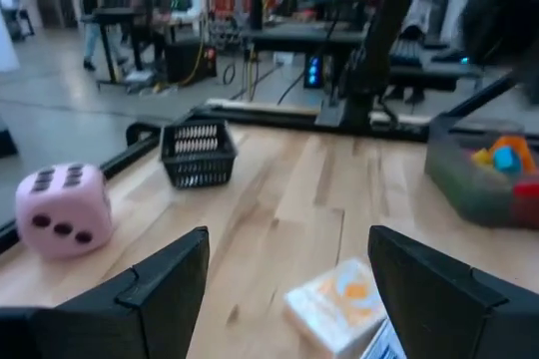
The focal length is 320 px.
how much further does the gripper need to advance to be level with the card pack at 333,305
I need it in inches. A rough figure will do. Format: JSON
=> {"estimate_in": 5}
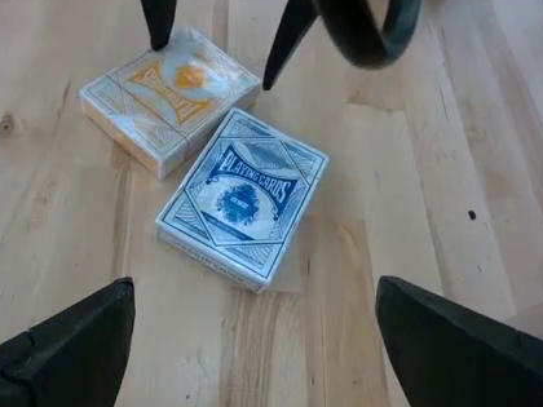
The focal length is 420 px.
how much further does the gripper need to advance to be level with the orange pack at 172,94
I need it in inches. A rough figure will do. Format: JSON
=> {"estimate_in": 6}
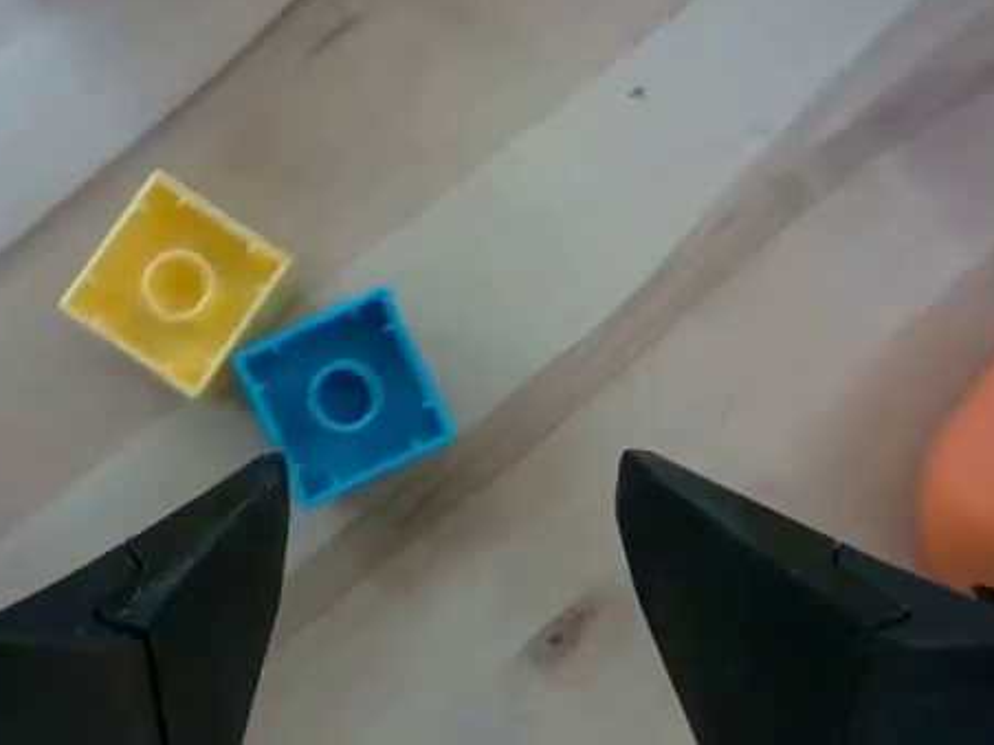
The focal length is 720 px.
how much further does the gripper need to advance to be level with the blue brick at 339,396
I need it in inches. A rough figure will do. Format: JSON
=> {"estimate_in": 1}
